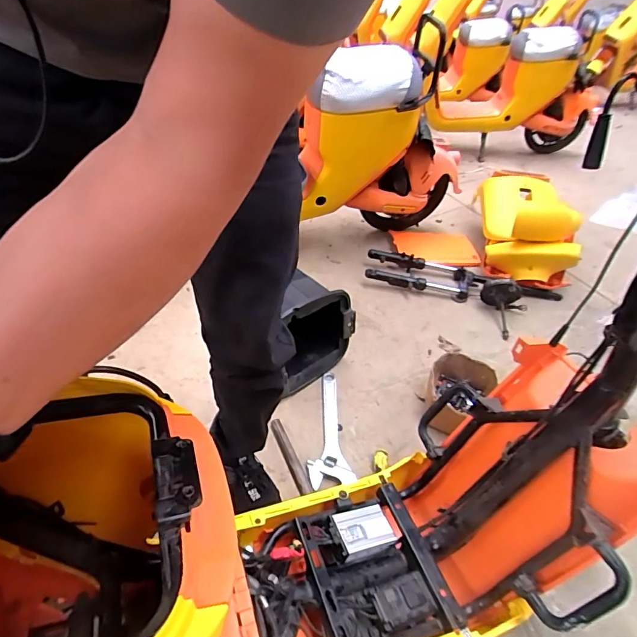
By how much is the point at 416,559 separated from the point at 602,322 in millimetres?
1133

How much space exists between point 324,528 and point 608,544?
1.287 ft

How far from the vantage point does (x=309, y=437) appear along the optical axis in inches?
38.24

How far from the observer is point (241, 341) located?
0.548m

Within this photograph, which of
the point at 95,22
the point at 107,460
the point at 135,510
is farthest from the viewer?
the point at 135,510

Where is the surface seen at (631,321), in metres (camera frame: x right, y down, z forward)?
(0.339, 0.004, 0.449)

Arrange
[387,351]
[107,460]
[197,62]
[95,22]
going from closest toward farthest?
[197,62]
[95,22]
[107,460]
[387,351]

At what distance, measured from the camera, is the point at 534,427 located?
603 millimetres

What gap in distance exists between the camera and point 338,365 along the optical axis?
115.0cm

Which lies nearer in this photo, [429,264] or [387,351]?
[387,351]

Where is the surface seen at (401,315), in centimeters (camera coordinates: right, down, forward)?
(27.8, -1.1, 138.5)

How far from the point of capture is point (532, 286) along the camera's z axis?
1456 millimetres

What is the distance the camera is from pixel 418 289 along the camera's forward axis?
144.0cm

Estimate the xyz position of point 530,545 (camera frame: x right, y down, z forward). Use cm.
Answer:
(31.7, 34.0, 62.0)

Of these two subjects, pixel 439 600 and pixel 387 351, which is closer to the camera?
pixel 439 600

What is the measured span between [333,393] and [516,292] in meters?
0.712

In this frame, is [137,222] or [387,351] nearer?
[137,222]

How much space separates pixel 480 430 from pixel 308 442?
395mm

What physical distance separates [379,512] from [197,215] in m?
0.669

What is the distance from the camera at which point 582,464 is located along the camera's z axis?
0.553 metres

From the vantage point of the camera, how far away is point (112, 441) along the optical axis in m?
0.457

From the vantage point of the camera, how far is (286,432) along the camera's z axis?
967mm

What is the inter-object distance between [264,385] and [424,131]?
1175 mm
